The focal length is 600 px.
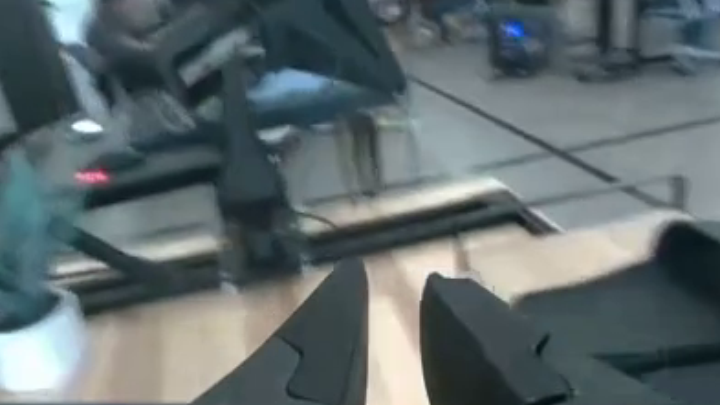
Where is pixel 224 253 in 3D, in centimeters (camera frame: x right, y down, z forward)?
(-19.1, 7.1, 82.4)

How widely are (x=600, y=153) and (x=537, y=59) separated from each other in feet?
7.606

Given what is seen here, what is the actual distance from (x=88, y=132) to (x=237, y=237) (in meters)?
0.826

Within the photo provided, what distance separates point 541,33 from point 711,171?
2832 mm

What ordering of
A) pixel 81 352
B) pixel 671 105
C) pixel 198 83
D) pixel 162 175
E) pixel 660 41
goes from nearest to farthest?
pixel 198 83, pixel 81 352, pixel 162 175, pixel 671 105, pixel 660 41

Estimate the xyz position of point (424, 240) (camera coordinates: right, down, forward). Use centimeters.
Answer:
(9.1, 5.4, 85.7)

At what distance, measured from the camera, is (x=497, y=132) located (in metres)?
4.183

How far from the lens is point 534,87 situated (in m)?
5.147

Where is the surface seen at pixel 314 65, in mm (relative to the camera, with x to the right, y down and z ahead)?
(-26, -78, 332)

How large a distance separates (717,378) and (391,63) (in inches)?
8.76

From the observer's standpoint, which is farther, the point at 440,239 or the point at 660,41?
the point at 660,41

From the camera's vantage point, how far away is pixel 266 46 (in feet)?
1.041

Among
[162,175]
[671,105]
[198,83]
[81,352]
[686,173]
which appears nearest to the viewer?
[198,83]

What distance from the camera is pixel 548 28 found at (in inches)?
219.80

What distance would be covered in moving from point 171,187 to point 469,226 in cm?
58.7

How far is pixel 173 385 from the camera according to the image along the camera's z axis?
618mm

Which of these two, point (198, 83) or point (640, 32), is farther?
point (640, 32)

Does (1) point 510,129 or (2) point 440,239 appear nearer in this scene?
(2) point 440,239

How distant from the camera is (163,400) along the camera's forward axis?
598mm

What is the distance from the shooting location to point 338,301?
0.281 feet

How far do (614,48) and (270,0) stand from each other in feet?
18.711

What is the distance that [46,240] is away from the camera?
2.062ft

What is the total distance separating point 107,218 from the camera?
3.522 feet
